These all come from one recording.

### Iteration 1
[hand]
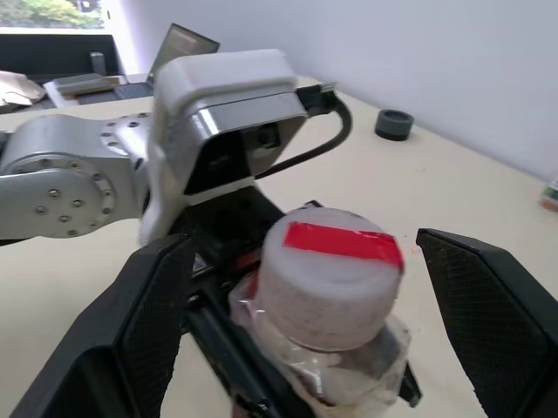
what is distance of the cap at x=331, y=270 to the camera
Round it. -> ~4in
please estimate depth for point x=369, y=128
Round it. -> ~26in
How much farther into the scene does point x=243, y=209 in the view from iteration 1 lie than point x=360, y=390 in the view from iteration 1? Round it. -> ~2in

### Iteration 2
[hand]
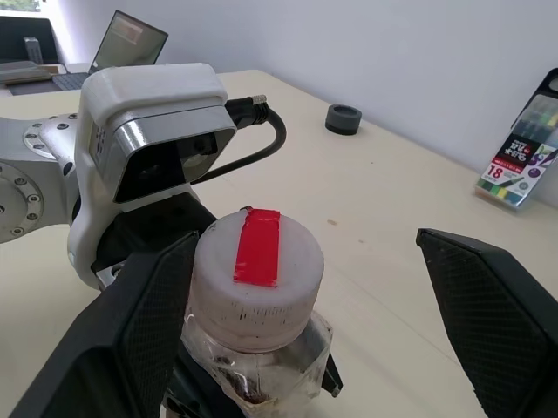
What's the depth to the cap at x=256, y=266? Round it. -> ~4in
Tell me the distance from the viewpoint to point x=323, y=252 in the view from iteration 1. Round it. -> ~4in

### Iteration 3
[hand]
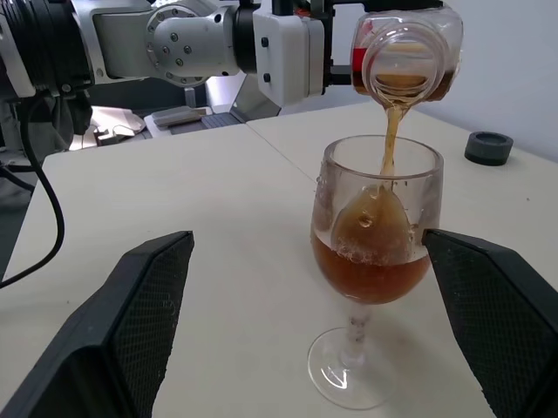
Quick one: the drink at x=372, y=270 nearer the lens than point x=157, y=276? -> no
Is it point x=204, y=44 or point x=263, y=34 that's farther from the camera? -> point x=204, y=44
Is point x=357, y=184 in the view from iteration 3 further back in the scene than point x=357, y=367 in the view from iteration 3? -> no
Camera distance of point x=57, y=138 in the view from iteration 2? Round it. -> ~7in
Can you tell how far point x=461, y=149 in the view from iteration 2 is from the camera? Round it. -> ~24in
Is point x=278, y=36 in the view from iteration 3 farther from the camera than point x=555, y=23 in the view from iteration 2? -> no
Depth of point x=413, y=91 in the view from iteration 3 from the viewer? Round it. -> ~7in
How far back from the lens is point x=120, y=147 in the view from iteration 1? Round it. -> ~8in
